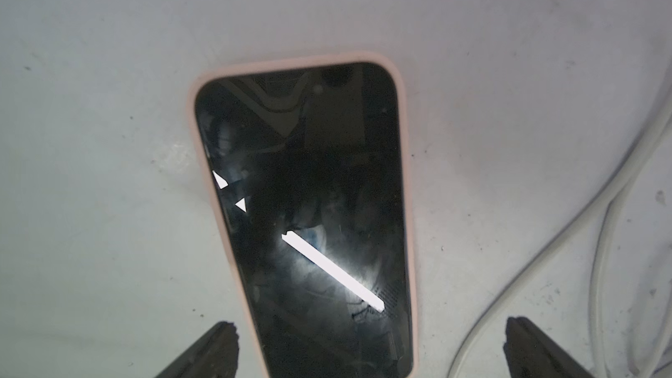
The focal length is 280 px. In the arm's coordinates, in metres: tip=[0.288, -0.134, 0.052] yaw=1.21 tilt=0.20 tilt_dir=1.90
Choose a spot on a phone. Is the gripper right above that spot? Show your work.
Phone: at (306, 223)
Where the gripper would land: (345, 264)
Gap right in the picture ~ -0.016 m
Gap up in the picture ~ 0.021 m
Picture right, in the arm's axes = (cos(yaw), sin(yaw)) = (cos(1.21), sin(1.21)) = (0.353, 0.936)
Picture up, in the arm's axes = (-sin(yaw), cos(yaw)) = (-0.936, 0.353)
Move = gap right * picture right + gap up * picture up = -0.016 * (0.353, 0.936) + 0.021 * (-0.936, 0.353) = (-0.025, -0.008) m
Goal = tip + move = (0.288, -0.134) + (-0.025, -0.008) = (0.263, -0.142) m
Distance to move = sqrt((-0.025)**2 + (-0.008)**2) = 0.026 m
Lined up (within 0.02 m)? 0.026 >= 0.02, so no
